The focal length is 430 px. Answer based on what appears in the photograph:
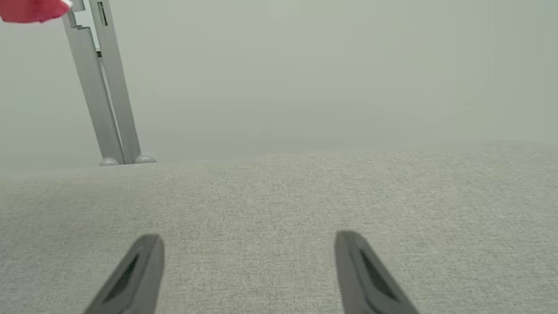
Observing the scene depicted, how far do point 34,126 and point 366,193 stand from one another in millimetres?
633

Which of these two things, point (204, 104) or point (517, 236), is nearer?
point (517, 236)

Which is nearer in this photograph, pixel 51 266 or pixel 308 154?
pixel 51 266

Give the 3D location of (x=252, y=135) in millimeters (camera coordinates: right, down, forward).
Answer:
(-48, -37, 788)

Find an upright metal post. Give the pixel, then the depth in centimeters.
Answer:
(96, 33), 68.7 centimeters

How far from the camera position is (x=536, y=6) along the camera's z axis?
2.480 ft

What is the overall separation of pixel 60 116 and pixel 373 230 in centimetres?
63.1

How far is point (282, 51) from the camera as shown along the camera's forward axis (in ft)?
2.402

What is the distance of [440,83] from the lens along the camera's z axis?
2.591 feet

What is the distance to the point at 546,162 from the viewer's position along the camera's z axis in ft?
1.431

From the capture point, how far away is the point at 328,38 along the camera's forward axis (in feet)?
2.407

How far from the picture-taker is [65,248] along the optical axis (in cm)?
29.5

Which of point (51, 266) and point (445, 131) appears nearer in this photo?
point (51, 266)

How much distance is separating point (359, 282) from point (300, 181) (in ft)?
1.007

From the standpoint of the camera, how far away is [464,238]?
0.309 m

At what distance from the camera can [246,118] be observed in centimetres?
77.4

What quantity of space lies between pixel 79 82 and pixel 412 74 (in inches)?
22.38

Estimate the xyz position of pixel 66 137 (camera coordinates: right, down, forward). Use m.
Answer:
(-0.386, -0.037, 0.749)
